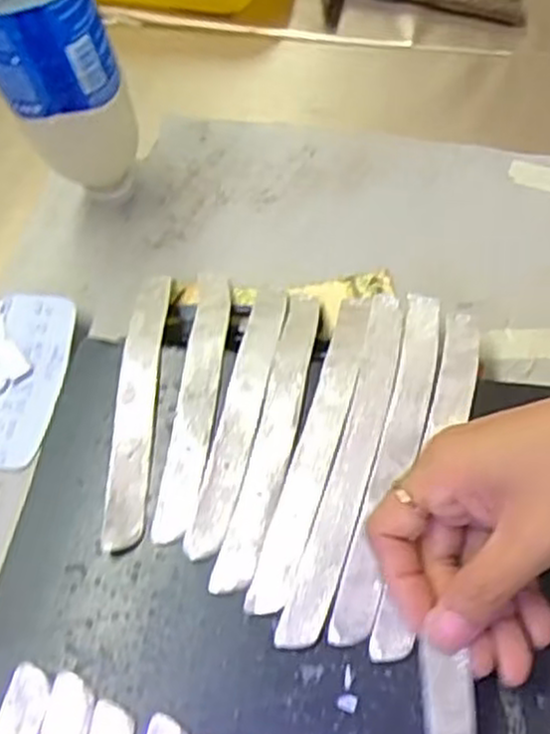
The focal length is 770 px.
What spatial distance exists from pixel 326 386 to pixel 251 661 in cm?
13.3

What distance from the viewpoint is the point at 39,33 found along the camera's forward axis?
1.232ft

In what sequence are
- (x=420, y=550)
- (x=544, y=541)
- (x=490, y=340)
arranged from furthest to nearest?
(x=490, y=340)
(x=420, y=550)
(x=544, y=541)

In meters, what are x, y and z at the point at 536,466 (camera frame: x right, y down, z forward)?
(0.093, 0.035, 0.267)

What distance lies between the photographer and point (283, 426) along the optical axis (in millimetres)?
374

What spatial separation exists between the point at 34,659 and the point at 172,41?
460 mm

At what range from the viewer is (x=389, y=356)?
38.9cm

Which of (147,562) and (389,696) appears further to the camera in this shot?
(147,562)

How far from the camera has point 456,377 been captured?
1.246 feet

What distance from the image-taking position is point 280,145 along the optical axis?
0.53 m

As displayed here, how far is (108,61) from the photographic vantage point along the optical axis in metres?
0.41

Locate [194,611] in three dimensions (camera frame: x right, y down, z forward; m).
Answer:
(-0.035, 0.106, 0.338)

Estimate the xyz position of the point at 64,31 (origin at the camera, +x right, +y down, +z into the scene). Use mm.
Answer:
(-100, -161, 381)

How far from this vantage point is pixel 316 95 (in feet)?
1.80

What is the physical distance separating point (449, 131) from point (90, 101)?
9.69 inches

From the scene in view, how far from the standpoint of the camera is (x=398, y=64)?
1.876 ft

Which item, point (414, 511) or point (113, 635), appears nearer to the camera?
point (414, 511)

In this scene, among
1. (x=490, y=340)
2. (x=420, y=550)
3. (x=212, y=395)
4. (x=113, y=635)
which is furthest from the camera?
(x=490, y=340)

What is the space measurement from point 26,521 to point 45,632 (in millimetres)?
54

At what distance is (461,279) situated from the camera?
460mm

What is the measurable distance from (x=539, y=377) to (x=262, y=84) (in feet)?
0.96

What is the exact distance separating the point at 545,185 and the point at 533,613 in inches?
11.94

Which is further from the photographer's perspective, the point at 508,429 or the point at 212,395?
the point at 212,395
